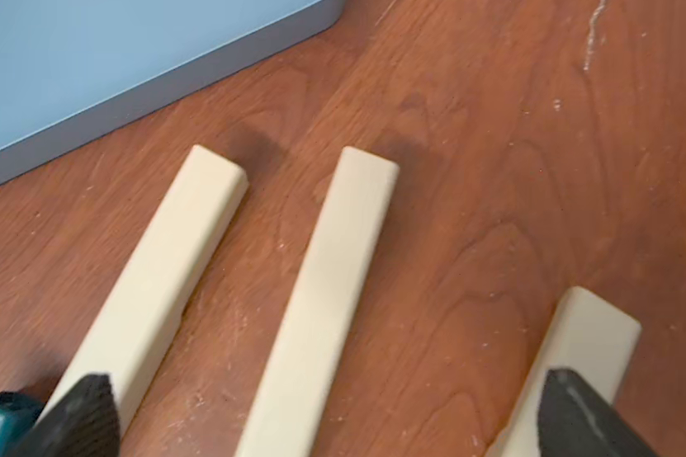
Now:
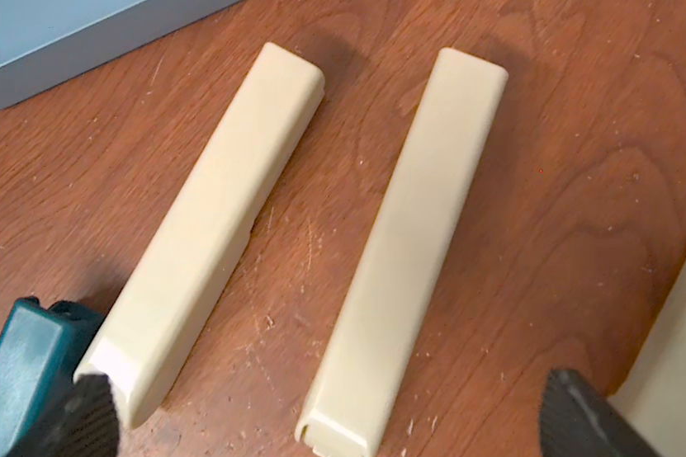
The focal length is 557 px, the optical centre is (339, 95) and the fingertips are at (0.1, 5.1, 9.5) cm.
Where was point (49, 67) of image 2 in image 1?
out of view
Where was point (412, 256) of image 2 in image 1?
[322, 329]
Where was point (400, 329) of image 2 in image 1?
[312, 396]
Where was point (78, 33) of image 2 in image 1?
[31, 137]
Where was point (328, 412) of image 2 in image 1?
out of view
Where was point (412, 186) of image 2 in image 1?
[323, 265]
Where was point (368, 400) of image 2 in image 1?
out of view
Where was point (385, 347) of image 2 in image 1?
[298, 413]
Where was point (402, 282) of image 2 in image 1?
[314, 353]
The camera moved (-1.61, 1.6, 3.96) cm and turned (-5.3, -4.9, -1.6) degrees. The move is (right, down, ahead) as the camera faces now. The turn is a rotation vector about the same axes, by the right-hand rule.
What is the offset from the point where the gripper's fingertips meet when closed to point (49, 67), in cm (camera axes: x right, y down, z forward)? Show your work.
Same point in image 1: out of view, so can't triangulate
Depth by eye: about 24.9 cm
Right of the camera = (x - centre x) * depth / focal length = (49 - 339) * 24.9 / 557 = -13.0 cm
Down from the camera = (y - centre y) * depth / focal length = (67 - 95) * 24.9 / 557 = -1.3 cm
Offset = (right, down, depth) - fingertips = (-13.0, -1.3, 24.9) - (0.1, 5.1, 9.5) = (-13.1, -6.4, 15.4) cm
Would closing now pinch that exact spot? no
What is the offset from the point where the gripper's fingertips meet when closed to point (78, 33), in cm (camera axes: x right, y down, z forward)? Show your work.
Same point in image 1: (31, 137)
Lens distortion: small, but non-square pixels can throw off triangulation
Depth by eye: about 23.6 cm
Right of the camera: about -11.1 cm
Down from the camera: about -2.4 cm
Offset = (right, down, depth) - fingertips = (-11.1, -2.4, 23.6) - (0.1, 5.1, 9.5) = (-11.2, -7.5, 14.1) cm
Would closing now pinch that exact spot? no
